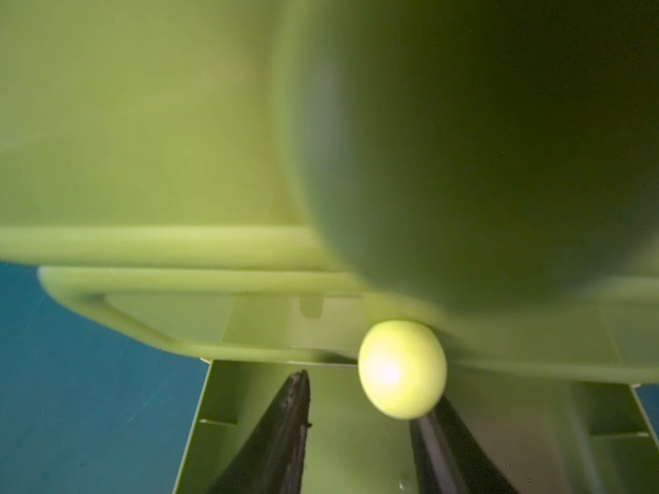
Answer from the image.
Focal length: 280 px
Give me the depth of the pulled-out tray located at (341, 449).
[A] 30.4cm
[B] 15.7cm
B

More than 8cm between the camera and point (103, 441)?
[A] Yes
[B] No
A

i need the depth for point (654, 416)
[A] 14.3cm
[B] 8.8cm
A

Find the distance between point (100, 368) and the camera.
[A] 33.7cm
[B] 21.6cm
B

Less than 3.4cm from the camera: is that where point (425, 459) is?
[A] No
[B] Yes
A

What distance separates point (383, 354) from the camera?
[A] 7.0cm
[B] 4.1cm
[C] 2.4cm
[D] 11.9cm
A

